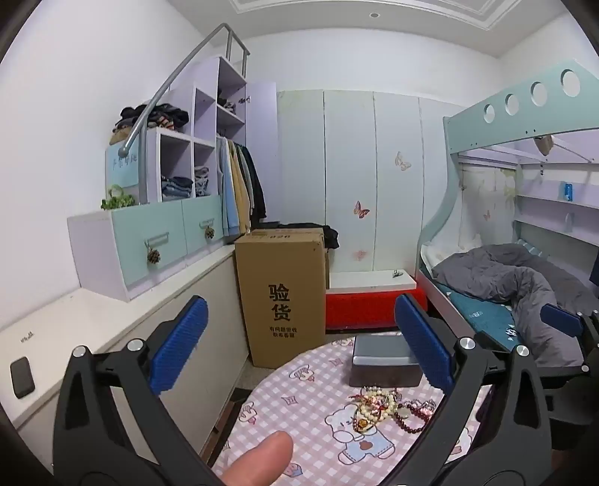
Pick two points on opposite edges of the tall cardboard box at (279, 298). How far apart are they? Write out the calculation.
Real size ≈ 44.4 cm
Edge pixels: (241, 300), (325, 296)
Size in the image = √((325 − 241)² + (300 − 296)²) = 84 px
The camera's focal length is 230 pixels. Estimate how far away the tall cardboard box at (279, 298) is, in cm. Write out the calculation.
Distance = focal length × real size / size in the image = 230 × 44.4 / 84 = 121.6 cm
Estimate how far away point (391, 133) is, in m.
1.585
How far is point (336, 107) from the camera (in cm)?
159.3
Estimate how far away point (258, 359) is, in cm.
125.3
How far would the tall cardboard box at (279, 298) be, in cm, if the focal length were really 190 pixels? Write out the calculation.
Distance = focal length × real size / size in the image = 190 × 44.4 / 84 = 100.4 cm
